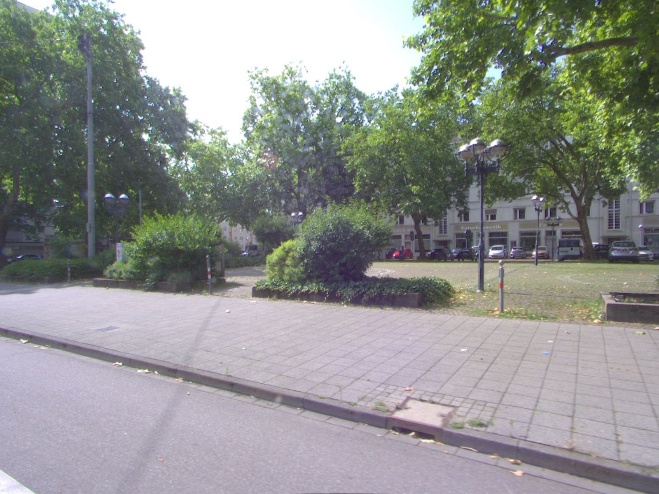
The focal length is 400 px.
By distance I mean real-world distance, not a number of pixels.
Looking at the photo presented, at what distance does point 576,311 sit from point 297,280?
6277 mm

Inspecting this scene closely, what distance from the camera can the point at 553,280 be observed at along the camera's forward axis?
13522mm

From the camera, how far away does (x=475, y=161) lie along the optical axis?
35.6ft

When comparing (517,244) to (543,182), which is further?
(517,244)

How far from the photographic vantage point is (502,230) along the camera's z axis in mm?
56783

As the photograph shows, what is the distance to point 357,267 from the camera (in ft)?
33.8

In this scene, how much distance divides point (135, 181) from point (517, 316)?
34.1 meters

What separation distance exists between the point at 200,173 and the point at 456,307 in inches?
1956

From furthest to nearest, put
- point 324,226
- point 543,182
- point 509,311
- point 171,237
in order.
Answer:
1. point 543,182
2. point 171,237
3. point 324,226
4. point 509,311

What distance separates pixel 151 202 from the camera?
35.9 meters

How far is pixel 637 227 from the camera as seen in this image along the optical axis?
48.4m

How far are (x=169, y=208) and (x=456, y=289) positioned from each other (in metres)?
36.4

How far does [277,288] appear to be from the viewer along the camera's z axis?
10.6 metres

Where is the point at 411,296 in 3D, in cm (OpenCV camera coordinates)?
(177, 104, 870)

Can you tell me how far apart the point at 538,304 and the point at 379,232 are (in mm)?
3821

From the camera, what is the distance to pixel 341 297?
964 centimetres

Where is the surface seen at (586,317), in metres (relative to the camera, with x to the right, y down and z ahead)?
(4.62, 1.22, 7.16)

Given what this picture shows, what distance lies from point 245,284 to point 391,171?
77.4 ft

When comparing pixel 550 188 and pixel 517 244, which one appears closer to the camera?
pixel 550 188

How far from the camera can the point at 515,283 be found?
41.9 ft

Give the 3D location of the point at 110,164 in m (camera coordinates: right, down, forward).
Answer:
(-16.75, -6.03, 31.41)

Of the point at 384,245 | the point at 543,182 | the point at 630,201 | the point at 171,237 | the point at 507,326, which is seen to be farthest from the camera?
the point at 630,201

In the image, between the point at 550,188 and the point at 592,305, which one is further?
the point at 550,188
